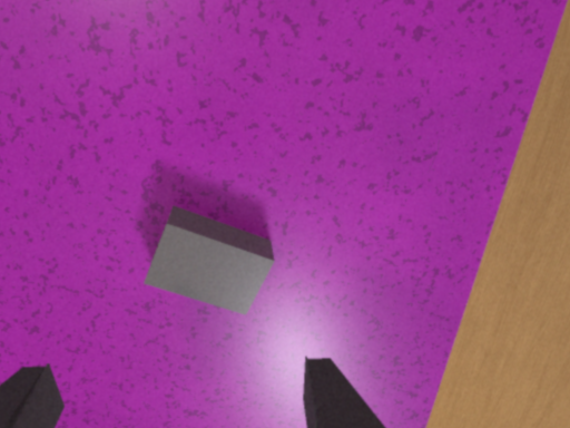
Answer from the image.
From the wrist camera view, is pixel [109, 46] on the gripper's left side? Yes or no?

yes

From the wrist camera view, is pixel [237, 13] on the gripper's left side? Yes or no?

no

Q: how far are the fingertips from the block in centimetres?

8.7

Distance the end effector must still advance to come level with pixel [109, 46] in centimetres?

10.8

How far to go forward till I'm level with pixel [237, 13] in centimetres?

11.1

